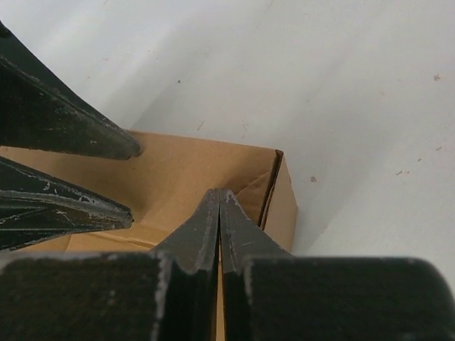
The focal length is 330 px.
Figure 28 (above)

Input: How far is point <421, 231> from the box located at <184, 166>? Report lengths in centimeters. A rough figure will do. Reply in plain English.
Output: The actual distance between point <421, 231> and the box located at <184, 166> is close to 15 centimetres.
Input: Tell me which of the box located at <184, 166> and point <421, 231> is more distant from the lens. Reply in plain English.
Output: Of the box located at <184, 166> and point <421, 231>, the one farther from the camera is point <421, 231>.
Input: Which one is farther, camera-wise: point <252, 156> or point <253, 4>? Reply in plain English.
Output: Depth comparison of point <252, 156> and point <253, 4>: the farther is point <253, 4>.
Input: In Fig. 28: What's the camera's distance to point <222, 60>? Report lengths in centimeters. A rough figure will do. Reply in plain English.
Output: The distance from the camera to point <222, 60> is 31 centimetres.
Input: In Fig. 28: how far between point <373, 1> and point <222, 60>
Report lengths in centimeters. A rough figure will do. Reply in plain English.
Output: Measured in 3D, the distance from point <373, 1> to point <222, 60> is 15 centimetres.
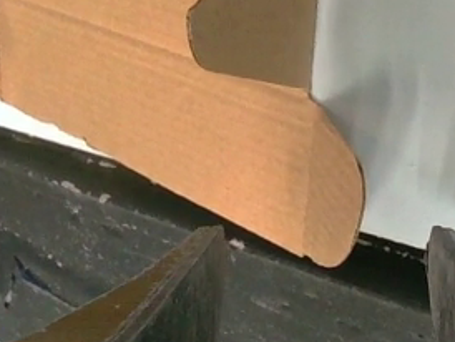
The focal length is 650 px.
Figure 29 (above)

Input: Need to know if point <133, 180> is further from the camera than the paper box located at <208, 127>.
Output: yes
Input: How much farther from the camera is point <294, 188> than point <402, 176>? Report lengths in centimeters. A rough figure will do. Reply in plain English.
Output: The range offset of point <294, 188> beyond point <402, 176> is 3 centimetres.
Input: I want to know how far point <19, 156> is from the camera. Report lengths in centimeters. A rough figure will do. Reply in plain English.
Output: The range from the camera to point <19, 156> is 33 centimetres.
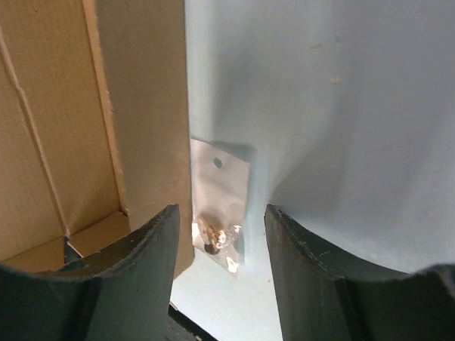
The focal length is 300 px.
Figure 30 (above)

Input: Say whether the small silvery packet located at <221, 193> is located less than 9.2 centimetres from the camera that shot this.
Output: no
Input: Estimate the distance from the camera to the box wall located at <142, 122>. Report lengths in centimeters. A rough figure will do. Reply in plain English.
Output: Relative to the camera, the box wall located at <142, 122> sits at a depth of 14 centimetres.
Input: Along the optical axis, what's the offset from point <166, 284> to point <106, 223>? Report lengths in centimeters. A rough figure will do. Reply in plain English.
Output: The distance from the camera to point <106, 223> exceeds that to point <166, 284> by 14 centimetres.
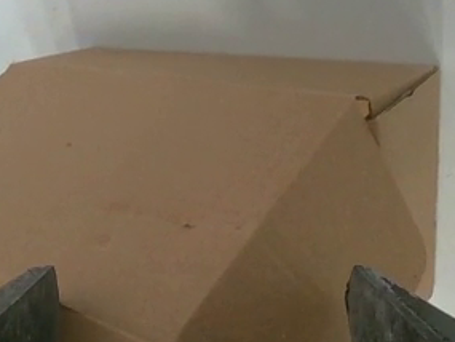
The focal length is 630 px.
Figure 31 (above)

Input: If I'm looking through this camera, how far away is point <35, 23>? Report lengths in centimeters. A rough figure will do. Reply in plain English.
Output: The z-distance from the camera to point <35, 23> is 35 centimetres.
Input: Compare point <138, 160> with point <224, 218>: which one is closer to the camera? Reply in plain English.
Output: Point <138, 160> and point <224, 218> differ in depth, and the closer of them is point <224, 218>.
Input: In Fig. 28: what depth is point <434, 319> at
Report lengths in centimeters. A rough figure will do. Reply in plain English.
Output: Point <434, 319> lies at roughly 3 centimetres from the camera.
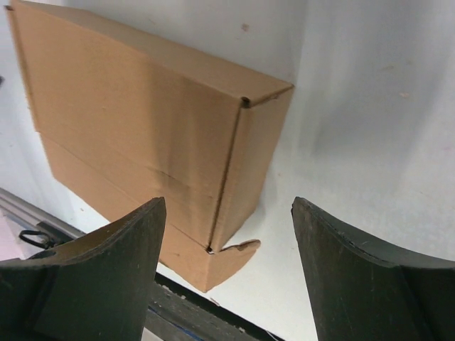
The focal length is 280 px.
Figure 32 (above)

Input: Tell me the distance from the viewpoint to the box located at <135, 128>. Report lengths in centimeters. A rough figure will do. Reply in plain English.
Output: The box located at <135, 128> is at a depth of 17 centimetres.
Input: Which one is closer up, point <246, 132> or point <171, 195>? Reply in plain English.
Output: Between point <246, 132> and point <171, 195>, the one that comes first in depth is point <246, 132>.
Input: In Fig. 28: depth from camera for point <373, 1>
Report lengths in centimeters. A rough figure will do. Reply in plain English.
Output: Point <373, 1> lies at roughly 29 centimetres from the camera.
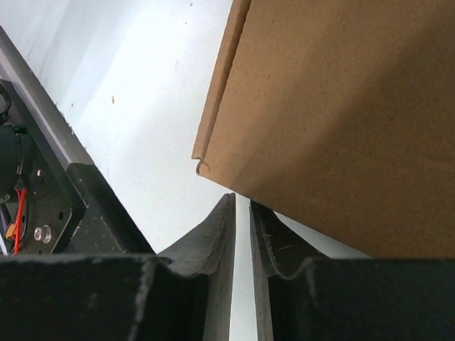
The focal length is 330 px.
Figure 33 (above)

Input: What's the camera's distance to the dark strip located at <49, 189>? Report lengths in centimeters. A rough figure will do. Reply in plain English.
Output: Seen from the camera, the dark strip located at <49, 189> lies at a depth of 26 centimetres.
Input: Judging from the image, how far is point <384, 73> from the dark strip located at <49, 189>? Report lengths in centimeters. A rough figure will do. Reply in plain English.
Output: distance from point <384, 73> to the dark strip located at <49, 189> is roughly 25 centimetres
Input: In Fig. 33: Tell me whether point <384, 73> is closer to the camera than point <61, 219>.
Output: yes
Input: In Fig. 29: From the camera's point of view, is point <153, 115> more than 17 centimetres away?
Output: yes
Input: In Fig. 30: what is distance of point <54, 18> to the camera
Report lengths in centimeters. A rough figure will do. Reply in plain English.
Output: Point <54, 18> sits 18 centimetres from the camera.
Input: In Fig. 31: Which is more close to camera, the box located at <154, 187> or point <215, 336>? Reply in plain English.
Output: Looking at the box located at <154, 187> and point <215, 336>, what sits nearer the lens is point <215, 336>.
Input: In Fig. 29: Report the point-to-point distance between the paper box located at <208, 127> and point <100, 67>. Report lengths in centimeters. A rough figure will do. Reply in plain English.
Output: The estimated distance from point <100, 67> to the paper box located at <208, 127> is 6 centimetres.
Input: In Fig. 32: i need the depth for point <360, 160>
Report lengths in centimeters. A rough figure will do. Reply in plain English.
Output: The camera is separated from point <360, 160> by 15 centimetres.
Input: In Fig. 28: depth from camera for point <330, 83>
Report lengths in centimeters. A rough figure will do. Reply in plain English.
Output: From where the picture was taken, point <330, 83> is about 27 centimetres away.
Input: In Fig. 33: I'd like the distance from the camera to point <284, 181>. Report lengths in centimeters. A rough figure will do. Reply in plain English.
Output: In camera coordinates, point <284, 181> has a depth of 11 centimetres.
